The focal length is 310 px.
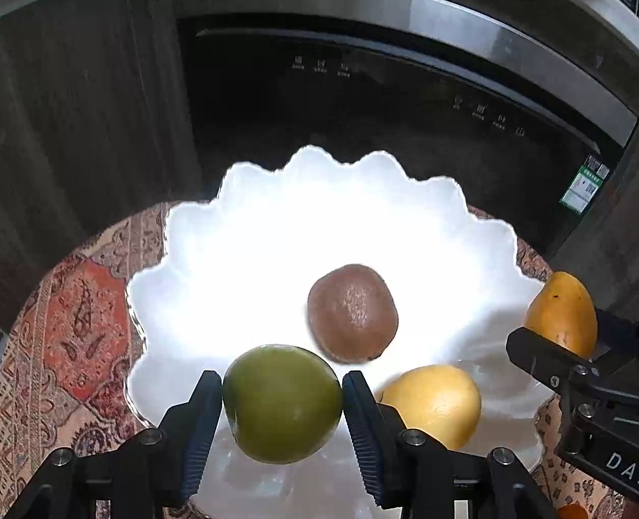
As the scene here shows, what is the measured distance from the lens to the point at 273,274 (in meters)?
0.235

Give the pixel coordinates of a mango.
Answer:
[563,309]

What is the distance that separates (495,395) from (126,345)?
279 mm

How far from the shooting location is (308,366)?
0.104 metres

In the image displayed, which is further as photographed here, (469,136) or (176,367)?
(469,136)

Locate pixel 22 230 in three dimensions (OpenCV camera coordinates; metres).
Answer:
(-0.327, -0.048, 0.231)

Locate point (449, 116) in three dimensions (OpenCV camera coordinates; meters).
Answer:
(0.158, -0.172, 0.323)

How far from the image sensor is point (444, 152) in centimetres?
36.1

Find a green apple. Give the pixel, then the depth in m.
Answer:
(283,403), 0.091 m

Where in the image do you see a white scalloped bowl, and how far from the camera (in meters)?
(204, 238), 0.209 meters

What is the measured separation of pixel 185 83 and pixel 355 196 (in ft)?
1.068

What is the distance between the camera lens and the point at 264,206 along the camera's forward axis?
0.790 feet

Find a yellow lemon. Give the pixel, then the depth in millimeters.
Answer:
(431, 406), 148 millimeters

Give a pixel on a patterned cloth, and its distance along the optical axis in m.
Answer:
(77, 319), 0.206 m

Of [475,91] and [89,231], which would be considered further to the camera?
[89,231]

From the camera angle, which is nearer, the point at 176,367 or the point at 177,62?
the point at 176,367

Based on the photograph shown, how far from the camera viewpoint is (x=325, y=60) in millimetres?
319

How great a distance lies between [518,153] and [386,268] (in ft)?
0.812

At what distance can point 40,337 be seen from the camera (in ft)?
0.616

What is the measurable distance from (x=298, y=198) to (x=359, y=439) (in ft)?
0.658

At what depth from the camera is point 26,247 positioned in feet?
0.797

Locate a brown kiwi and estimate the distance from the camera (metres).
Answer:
(353, 313), 0.185 metres

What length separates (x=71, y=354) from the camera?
0.610ft
